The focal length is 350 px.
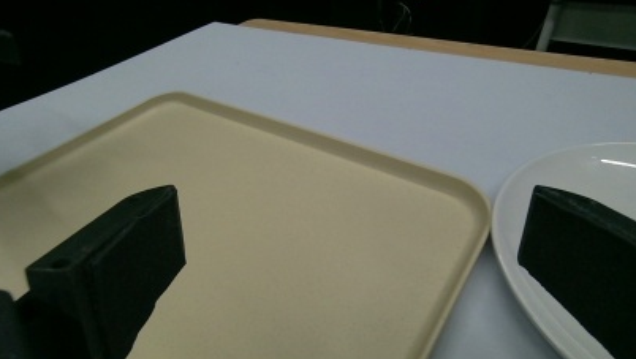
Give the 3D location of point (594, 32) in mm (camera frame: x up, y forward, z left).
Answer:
(576, 1340, -1080)

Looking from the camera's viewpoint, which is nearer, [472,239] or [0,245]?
[472,239]

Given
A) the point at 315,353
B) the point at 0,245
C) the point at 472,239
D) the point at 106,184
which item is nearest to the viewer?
the point at 315,353

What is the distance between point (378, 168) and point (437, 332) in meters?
0.137

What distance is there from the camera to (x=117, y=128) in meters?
0.375

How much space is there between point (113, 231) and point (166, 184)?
0.803 ft

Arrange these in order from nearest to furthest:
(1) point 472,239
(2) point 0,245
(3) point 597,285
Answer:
(3) point 597,285 → (1) point 472,239 → (2) point 0,245

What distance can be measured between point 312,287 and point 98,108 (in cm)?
38.0

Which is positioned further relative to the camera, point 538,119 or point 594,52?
point 594,52

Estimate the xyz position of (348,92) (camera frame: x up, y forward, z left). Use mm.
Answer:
(97, 384, -34)

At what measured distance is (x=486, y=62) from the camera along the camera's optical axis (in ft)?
1.321

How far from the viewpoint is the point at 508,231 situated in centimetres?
19.8

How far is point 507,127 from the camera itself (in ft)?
0.995

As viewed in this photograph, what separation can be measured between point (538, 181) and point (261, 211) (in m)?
0.191

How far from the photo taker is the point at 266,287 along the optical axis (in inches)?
8.10

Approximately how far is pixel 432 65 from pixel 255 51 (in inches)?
10.05

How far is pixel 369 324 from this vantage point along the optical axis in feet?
0.591

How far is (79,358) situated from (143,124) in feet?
1.204

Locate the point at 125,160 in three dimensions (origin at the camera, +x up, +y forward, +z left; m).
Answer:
(0.018, 0.326, 0.183)

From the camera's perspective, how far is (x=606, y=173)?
0.231m

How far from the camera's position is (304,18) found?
135.3 centimetres

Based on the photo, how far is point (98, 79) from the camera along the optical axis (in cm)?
49.6

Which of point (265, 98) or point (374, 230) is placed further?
point (265, 98)
